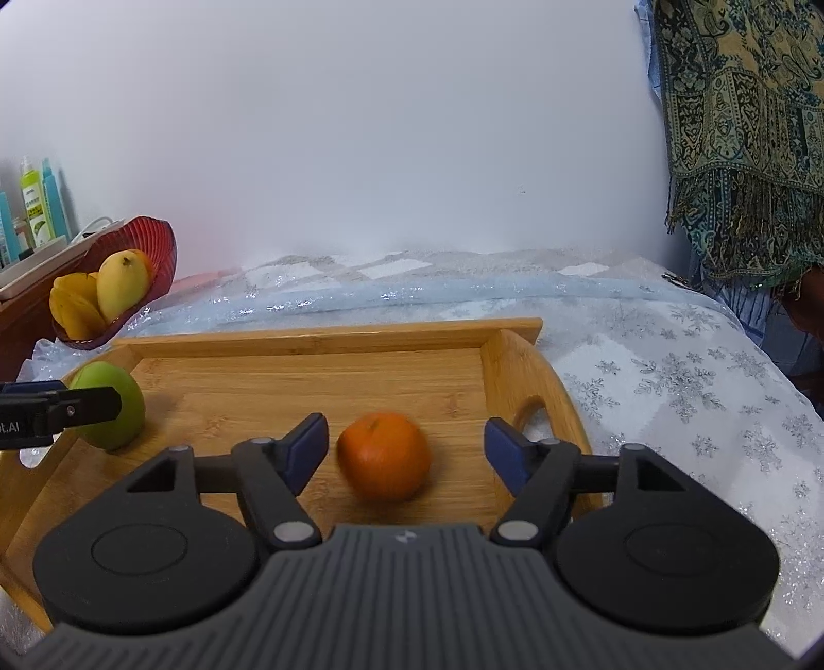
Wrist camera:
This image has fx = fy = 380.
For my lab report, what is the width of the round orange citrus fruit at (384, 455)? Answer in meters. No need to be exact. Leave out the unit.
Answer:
0.04
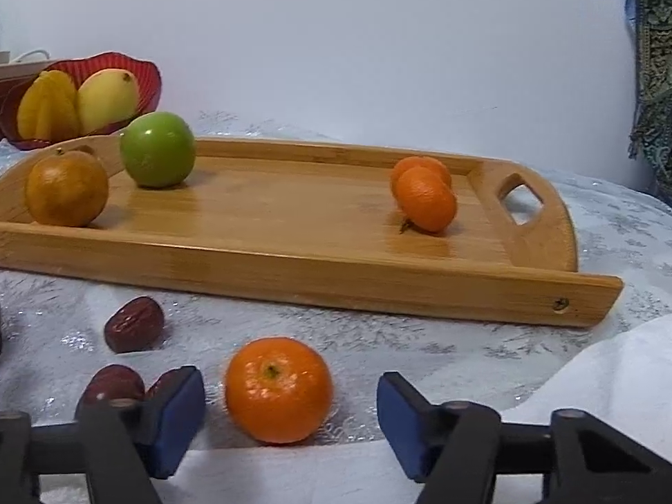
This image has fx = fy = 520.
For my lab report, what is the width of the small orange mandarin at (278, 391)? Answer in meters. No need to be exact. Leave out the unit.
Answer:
0.04
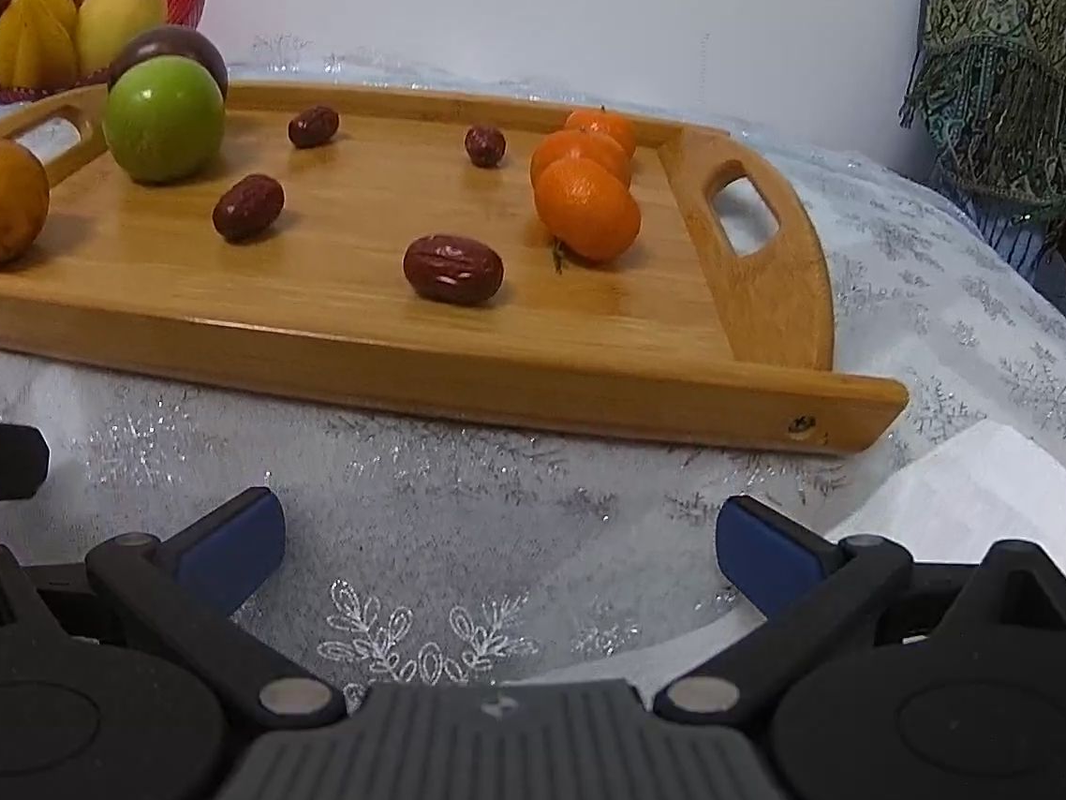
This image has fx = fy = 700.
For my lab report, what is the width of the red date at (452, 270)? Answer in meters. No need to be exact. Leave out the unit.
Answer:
0.02
